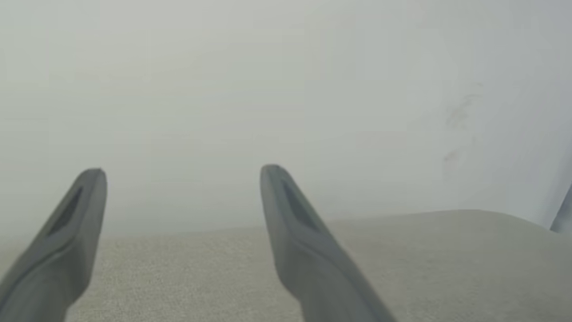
Q1. What's the z-distance of the point at x=160, y=17 from the camera in cm? Format: JSON
A1. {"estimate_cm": 47.0}

Q2. how far away is the point at x=216, y=168 from the camera in this shot
Answer in cm. Format: JSON
A2. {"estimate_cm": 59.5}

Q3. If you measured from the camera, how much farther would the point at x=357, y=27 be than the point at x=135, y=272 in cm? Format: JSON
A3. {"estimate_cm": 28.6}

Q4. Which one is more distant from the lens: the point at x=137, y=299 or the point at x=168, y=45? Format: JSON
A4. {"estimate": "point at x=168, y=45"}

Q5. Please tell me the depth of the point at x=250, y=14 as seen from the camera. Answer in cm. Format: JSON
A5. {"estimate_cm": 53.2}

Q6. Quick check: how far is the point at x=135, y=272 from the point at x=168, y=45 in cm? Format: JSON
A6. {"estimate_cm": 29.4}

